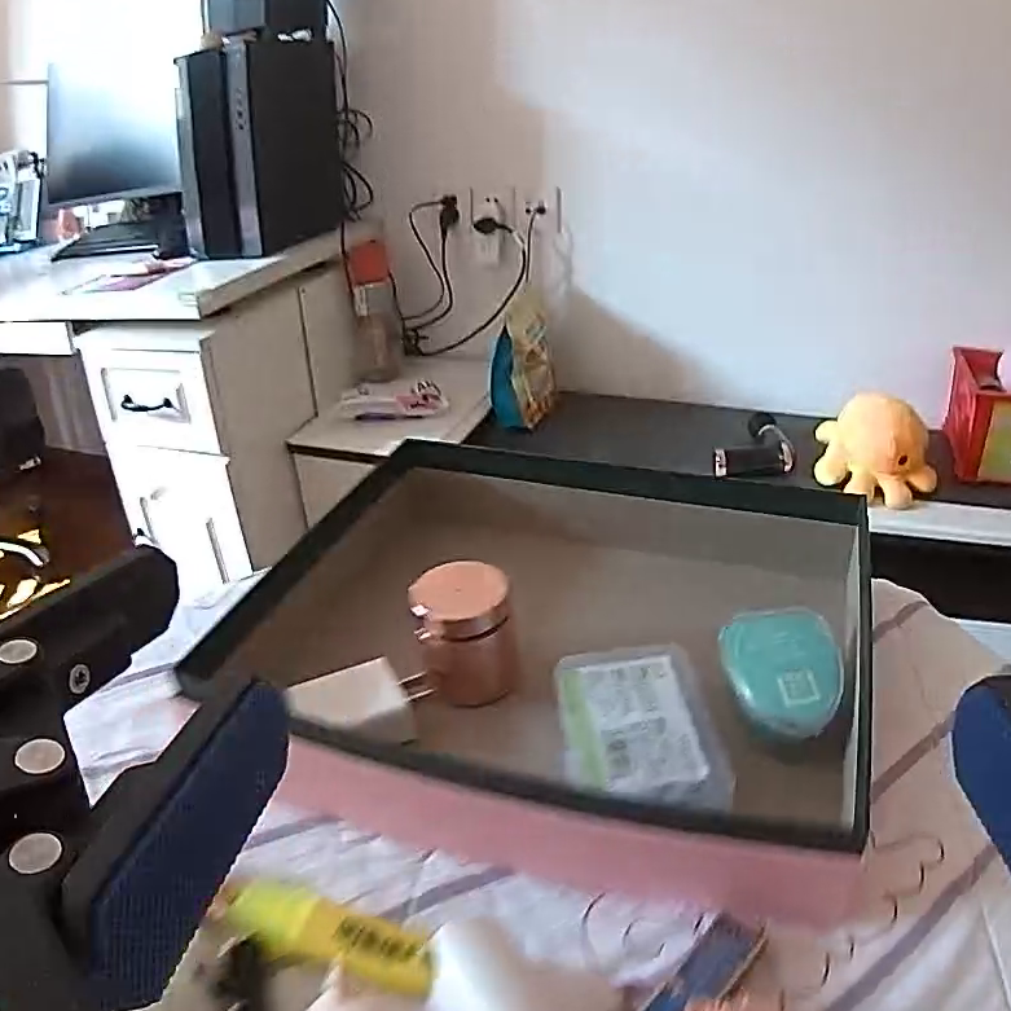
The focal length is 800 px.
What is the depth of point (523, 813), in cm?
26.0
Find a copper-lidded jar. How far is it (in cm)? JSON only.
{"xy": [460, 607], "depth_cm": 34.5}
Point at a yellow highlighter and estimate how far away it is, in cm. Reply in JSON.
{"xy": [294, 922], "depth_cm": 23.5}
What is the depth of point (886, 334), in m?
1.369
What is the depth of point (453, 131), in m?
1.384
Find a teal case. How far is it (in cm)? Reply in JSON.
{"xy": [783, 666], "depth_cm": 33.9}
